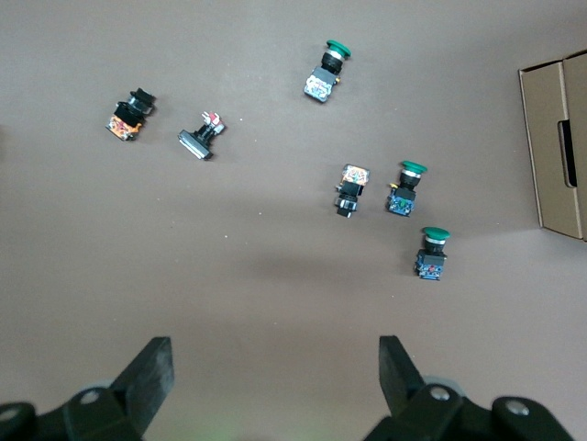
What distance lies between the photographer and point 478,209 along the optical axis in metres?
0.549

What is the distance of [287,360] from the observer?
61.7 cm

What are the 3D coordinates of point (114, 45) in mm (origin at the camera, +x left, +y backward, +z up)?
(266, -515, 258)

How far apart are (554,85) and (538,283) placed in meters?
0.307

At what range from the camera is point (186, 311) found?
23.73 inches

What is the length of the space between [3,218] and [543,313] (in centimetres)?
90.5

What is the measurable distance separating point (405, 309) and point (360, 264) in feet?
0.361

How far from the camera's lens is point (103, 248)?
0.584 m

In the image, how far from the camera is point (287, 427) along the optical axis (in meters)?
0.647

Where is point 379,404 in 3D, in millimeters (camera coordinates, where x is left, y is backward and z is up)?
(-149, -629, -326)

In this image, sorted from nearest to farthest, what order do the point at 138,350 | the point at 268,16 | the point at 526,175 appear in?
the point at 268,16, the point at 526,175, the point at 138,350

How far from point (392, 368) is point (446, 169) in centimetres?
47.3

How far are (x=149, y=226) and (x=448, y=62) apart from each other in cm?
51.8

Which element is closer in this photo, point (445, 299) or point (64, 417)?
point (64, 417)

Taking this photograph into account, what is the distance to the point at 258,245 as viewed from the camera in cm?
57.4

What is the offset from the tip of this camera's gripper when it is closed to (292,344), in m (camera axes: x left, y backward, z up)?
(-0.004, -0.446, -0.150)

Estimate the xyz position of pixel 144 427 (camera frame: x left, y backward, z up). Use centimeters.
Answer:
(5.4, -12.6, -7.4)

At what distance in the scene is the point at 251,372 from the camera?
0.624 meters

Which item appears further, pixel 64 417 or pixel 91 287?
pixel 91 287

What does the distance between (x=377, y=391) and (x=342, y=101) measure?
0.494m

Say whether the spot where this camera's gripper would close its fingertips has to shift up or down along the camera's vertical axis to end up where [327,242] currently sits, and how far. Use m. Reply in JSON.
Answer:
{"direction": "up", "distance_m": 0.028}

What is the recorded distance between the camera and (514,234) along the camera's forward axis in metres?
0.556

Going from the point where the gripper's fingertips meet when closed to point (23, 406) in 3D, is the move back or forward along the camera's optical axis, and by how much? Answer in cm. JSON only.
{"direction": "back", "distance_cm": 6.2}

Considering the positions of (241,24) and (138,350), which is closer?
(241,24)

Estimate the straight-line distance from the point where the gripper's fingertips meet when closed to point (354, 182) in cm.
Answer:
39.0

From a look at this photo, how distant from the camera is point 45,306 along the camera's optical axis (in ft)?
2.000

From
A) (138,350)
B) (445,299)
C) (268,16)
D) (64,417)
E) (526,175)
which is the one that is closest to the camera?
(64,417)
